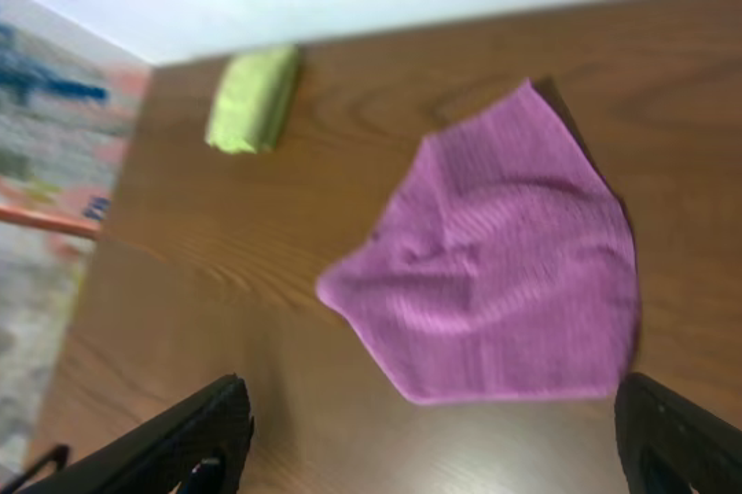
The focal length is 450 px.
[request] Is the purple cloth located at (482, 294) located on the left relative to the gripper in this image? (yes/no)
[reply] No.
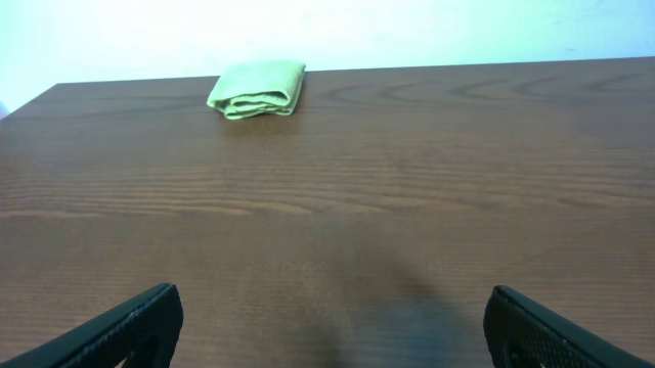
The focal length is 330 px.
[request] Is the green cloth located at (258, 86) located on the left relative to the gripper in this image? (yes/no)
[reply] Yes.
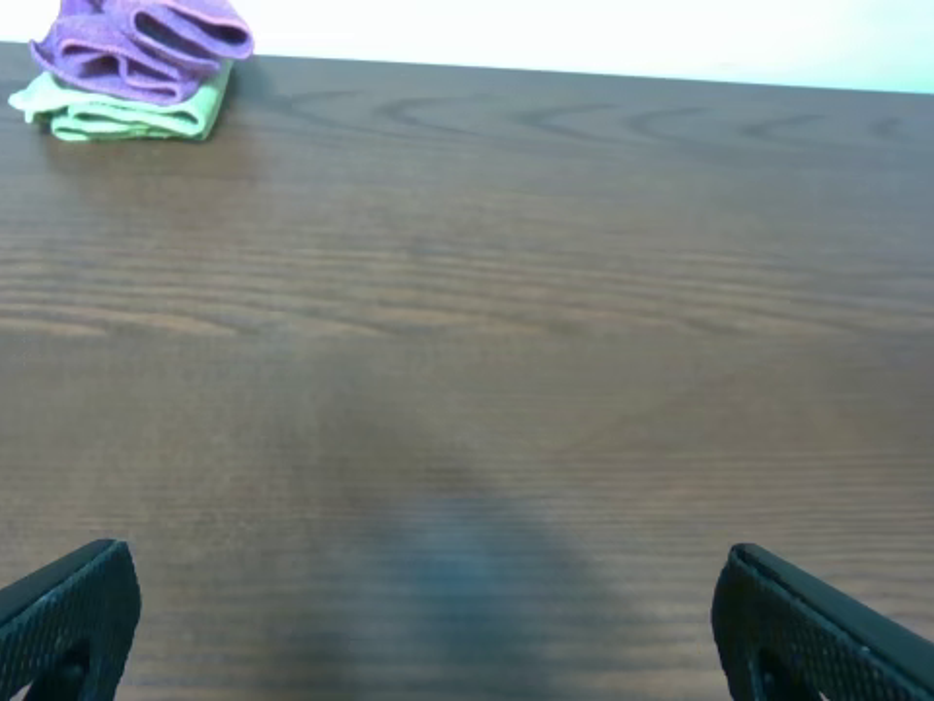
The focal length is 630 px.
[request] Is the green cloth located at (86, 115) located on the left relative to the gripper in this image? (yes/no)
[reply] Yes.
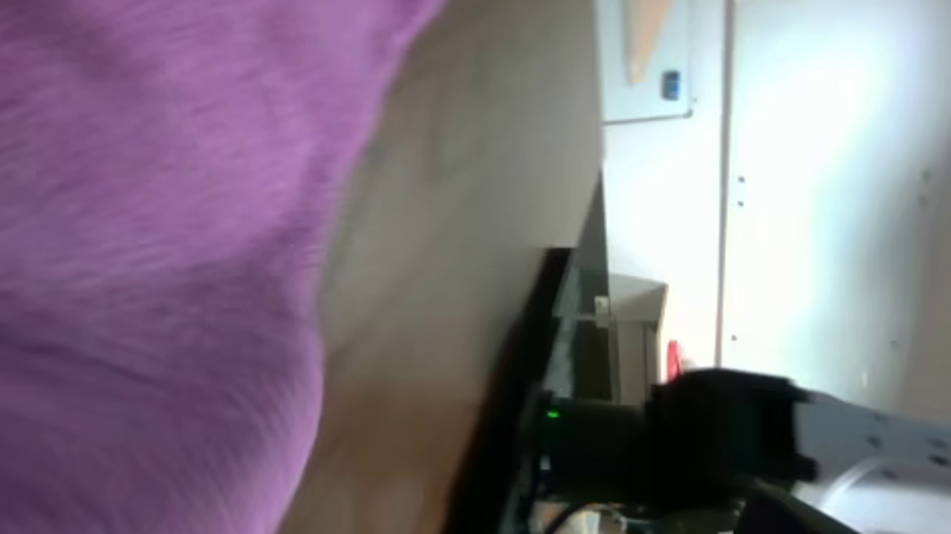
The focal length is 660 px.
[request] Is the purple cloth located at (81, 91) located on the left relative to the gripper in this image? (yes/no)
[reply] Yes.
